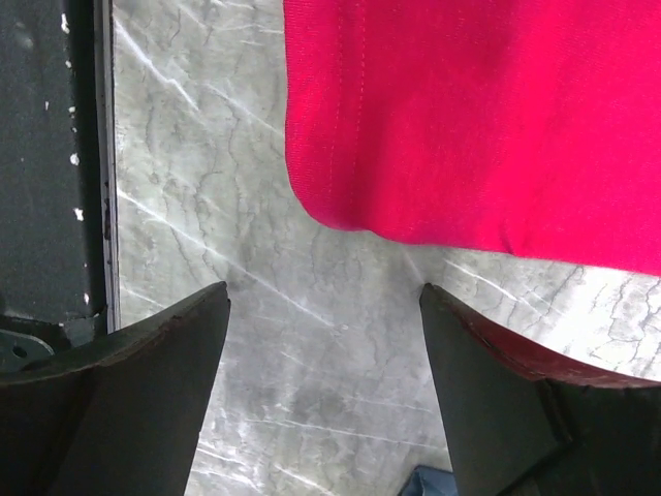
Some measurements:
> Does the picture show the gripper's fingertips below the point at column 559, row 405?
no
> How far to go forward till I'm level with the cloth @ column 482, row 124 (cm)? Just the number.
2.0
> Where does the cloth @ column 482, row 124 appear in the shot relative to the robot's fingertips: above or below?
above
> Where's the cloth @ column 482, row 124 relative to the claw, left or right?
right
